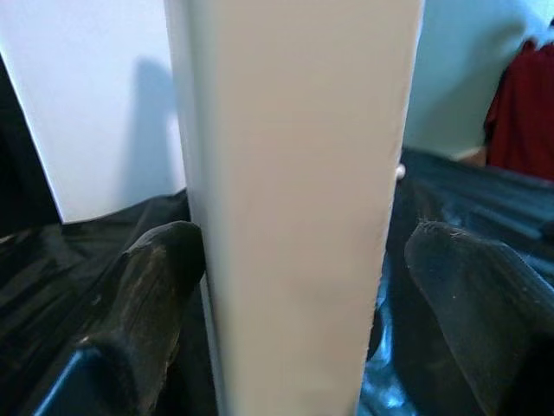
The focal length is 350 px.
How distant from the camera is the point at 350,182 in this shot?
0.237 ft

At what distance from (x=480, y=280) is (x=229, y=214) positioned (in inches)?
2.06

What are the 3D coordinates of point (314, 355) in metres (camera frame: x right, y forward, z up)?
(0.009, 0.090, -0.038)

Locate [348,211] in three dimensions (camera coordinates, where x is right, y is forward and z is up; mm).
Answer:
(14, 75, -1)

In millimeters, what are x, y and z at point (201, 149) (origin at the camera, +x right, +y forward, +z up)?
(-15, 65, 11)

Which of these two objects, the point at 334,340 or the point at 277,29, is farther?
the point at 334,340

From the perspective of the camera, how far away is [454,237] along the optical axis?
0.267 ft

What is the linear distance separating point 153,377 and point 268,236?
38 millimetres

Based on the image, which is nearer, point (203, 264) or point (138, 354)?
point (138, 354)

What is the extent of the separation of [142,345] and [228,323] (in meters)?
0.020

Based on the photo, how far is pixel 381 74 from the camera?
2.55 inches

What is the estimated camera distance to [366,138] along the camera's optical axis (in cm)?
6.9

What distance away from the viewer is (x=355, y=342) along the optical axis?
9.1 centimetres

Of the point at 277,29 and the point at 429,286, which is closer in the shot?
the point at 277,29

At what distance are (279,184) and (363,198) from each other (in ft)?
0.060

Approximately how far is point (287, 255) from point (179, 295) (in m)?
0.030

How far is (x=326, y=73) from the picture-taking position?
0.205ft

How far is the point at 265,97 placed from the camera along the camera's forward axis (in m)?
0.062

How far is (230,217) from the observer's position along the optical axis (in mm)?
69

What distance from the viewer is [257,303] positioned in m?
0.079
